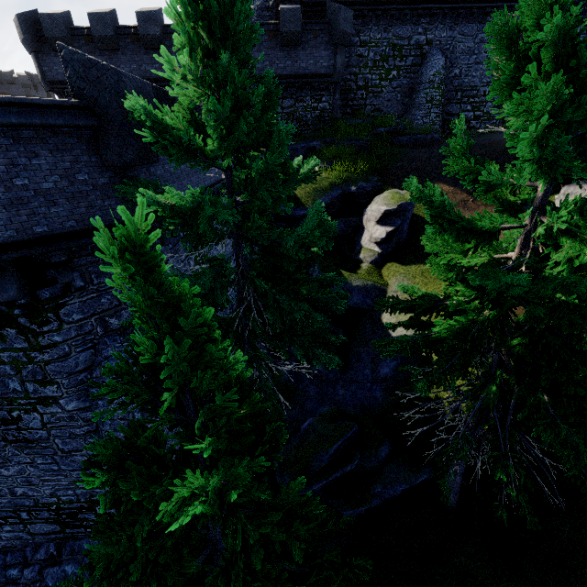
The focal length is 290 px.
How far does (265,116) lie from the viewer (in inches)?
205

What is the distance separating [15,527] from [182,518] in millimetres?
14910

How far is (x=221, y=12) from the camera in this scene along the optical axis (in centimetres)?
516

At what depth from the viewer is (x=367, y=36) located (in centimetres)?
2195

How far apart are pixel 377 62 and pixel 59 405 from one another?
2867 centimetres

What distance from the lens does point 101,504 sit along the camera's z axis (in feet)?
9.11

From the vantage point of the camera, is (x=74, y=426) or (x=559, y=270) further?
(x=74, y=426)

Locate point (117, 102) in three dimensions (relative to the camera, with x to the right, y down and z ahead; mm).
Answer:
(-3757, -4090, 6277)

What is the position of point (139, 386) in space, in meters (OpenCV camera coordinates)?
(-1.82, 1.10, 3.47)

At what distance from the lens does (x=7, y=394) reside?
8258 mm

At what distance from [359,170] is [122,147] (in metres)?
13.9

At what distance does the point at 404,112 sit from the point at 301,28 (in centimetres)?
1044

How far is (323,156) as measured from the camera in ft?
54.5

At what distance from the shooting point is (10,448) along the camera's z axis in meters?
9.27

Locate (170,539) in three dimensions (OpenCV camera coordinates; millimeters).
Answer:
(-1495, 2984, 3557)

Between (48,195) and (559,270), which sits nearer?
(559,270)

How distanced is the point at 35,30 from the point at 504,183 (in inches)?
1139

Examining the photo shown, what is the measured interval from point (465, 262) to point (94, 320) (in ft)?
31.7

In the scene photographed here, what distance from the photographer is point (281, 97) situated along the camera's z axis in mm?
21281

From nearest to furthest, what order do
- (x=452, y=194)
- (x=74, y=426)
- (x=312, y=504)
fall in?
1. (x=312, y=504)
2. (x=74, y=426)
3. (x=452, y=194)

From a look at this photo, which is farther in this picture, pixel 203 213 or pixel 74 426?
pixel 74 426

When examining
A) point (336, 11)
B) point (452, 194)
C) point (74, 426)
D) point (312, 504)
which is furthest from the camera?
point (336, 11)

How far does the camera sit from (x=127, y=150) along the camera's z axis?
6.70 m
